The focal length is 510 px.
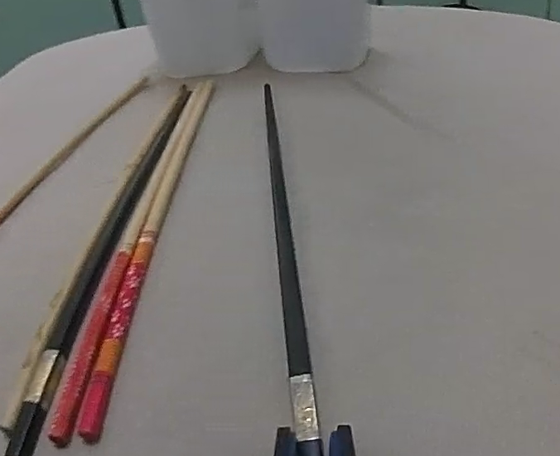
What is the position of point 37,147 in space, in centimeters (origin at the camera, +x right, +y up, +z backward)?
(-15.3, 5.6, -29.6)

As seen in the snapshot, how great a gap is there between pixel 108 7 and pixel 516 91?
1506 mm

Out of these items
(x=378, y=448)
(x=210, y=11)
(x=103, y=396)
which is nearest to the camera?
(x=378, y=448)

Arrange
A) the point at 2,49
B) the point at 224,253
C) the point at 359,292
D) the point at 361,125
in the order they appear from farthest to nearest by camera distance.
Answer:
the point at 2,49
the point at 361,125
the point at 224,253
the point at 359,292

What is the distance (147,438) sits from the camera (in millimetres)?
128

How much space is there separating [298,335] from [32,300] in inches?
4.30

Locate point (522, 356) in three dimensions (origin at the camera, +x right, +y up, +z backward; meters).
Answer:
(0.069, -0.035, -0.130)

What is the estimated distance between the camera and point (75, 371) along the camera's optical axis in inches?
5.79

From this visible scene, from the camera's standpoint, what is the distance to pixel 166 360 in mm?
149

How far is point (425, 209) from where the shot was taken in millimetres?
186

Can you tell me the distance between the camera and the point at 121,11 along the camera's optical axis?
4.834ft

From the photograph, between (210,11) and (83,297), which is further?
(210,11)

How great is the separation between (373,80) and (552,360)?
20.2 cm

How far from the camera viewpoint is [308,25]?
287 mm

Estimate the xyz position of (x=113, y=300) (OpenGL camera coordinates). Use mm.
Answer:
(-58, -24, -171)

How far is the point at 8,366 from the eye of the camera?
157 millimetres

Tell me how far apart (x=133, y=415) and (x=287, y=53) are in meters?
0.239

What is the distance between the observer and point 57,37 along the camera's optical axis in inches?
56.30

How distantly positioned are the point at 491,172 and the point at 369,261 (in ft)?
0.248

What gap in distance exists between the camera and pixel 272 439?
12.4 centimetres

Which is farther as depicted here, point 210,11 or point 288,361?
point 210,11

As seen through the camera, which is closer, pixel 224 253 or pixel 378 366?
pixel 378 366

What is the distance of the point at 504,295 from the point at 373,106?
0.464 feet
